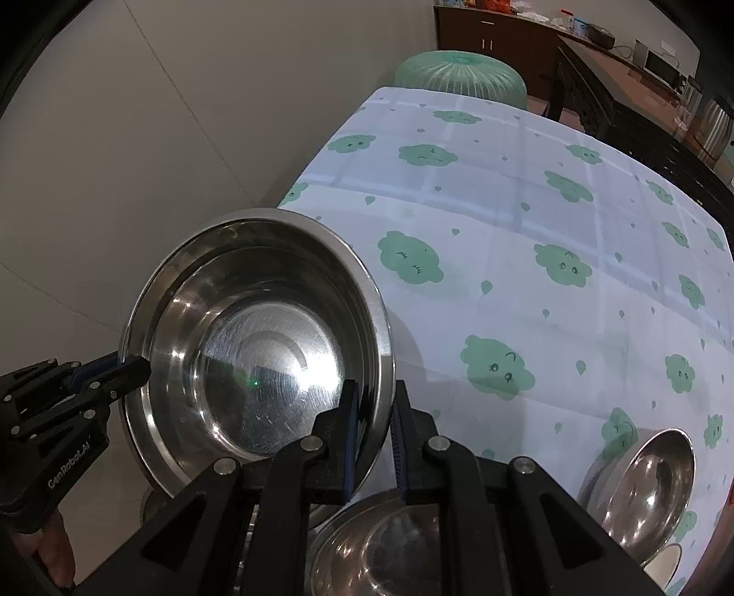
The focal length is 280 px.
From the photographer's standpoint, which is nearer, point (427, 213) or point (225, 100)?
point (427, 213)

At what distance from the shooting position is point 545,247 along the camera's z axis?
0.783ft

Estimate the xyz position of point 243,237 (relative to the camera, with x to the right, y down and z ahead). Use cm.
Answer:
(-7.5, -4.7, 15.2)

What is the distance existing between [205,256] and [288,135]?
2.102 feet

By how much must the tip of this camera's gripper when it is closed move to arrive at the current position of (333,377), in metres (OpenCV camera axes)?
(-0.023, 0.000, 0.036)

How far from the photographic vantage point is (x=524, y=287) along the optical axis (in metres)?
0.230

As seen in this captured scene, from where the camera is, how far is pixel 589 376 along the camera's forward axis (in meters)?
0.190

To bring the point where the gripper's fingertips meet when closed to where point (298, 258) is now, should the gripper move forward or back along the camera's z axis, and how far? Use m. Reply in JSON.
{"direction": "forward", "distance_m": 0.028}

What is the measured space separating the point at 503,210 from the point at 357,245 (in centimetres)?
16.2

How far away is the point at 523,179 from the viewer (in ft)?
0.893

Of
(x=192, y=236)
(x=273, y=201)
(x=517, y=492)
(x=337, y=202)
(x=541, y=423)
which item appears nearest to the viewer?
(x=517, y=492)

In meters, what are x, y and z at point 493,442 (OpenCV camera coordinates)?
(0.098, 0.100, 0.191)

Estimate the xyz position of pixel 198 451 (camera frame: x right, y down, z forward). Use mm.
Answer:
(-112, 89, 145)

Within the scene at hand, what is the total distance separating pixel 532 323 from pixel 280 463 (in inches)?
8.95

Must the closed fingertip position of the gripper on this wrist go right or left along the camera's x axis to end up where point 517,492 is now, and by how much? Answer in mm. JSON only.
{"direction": "right", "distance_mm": 37}

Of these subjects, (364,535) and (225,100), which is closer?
(364,535)

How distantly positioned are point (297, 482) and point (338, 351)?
4.27 inches

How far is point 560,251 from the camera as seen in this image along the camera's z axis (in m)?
0.235

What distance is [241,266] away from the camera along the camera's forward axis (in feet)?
0.552

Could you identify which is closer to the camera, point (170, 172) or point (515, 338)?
point (515, 338)

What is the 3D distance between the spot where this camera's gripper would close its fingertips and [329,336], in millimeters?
54

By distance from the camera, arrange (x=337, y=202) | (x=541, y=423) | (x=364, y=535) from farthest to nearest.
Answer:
(x=337, y=202), (x=541, y=423), (x=364, y=535)

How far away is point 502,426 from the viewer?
194 millimetres

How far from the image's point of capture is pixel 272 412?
0.165 m

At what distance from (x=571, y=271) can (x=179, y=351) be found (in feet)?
1.146

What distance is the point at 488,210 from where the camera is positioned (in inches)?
10.38

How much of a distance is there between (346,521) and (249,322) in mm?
146
